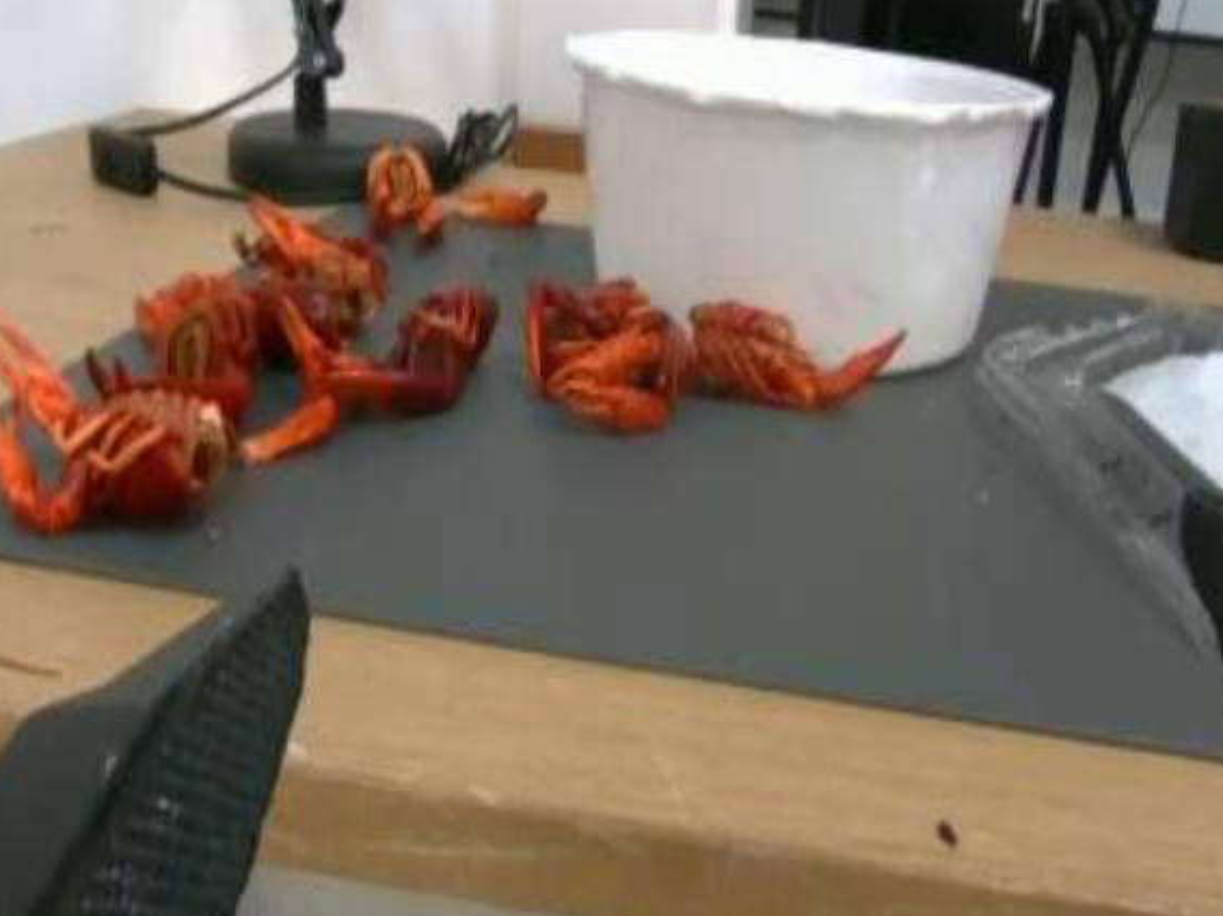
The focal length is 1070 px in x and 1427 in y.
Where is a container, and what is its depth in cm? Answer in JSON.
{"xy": [820, 184], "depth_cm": 41.0}
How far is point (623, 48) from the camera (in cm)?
55.0
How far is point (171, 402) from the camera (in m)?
0.307
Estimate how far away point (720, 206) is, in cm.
42.3
